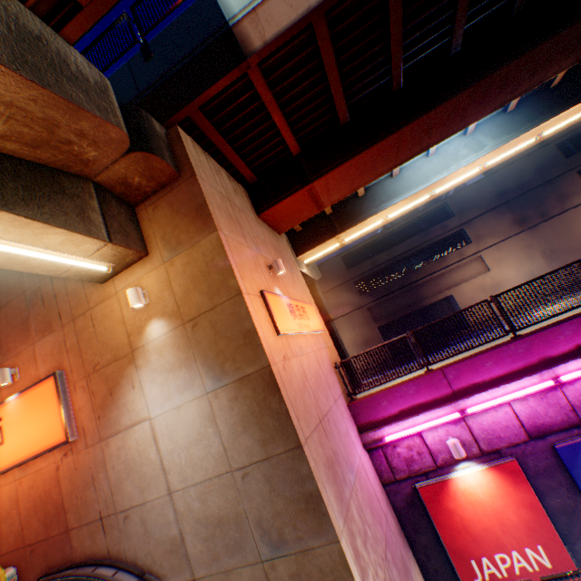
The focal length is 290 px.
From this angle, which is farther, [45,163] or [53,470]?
[53,470]

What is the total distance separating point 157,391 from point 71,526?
3775mm

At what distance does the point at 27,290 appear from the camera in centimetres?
799

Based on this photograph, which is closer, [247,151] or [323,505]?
[323,505]

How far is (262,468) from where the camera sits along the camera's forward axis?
17.3 ft

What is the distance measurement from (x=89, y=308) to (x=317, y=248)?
10460 mm

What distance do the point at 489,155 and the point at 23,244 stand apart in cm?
1662

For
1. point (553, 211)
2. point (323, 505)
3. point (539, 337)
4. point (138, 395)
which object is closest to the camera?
point (323, 505)

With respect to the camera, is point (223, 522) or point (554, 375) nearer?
point (223, 522)

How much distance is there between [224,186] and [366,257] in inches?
977

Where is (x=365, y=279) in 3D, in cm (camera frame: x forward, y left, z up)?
(3062, -790, 120)

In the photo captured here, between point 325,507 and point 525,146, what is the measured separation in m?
17.3

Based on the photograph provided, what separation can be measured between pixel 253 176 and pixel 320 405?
296 inches

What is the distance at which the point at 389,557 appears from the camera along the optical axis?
20.7ft

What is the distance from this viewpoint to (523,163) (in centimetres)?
2625

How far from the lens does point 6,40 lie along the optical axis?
3742 mm

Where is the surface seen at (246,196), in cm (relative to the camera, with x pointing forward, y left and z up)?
(987, 150, 319)

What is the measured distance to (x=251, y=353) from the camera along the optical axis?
5602 mm

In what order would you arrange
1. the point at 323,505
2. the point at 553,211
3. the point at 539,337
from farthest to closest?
the point at 553,211, the point at 539,337, the point at 323,505

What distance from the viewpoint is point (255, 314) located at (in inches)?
232

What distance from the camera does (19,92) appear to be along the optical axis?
3.85 meters

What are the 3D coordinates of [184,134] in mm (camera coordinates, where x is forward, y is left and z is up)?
(7113, 2590, 3812)

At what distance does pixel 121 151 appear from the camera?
577 cm
